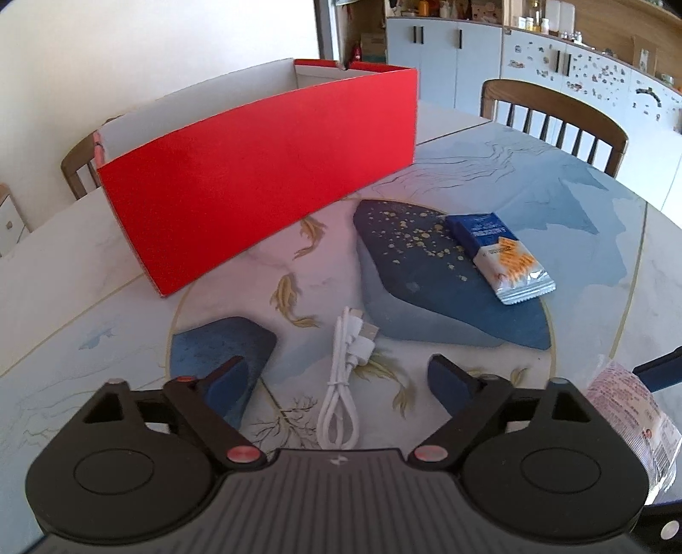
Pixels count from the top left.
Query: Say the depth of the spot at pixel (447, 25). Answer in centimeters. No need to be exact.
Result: Approximately 153 centimeters.
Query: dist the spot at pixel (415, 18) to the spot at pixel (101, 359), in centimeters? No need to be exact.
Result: It comes to 257 centimeters.
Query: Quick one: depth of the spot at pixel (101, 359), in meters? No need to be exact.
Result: 0.17 meters or so.
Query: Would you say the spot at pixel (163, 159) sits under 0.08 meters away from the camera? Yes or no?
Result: no
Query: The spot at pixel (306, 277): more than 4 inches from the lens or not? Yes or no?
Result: yes
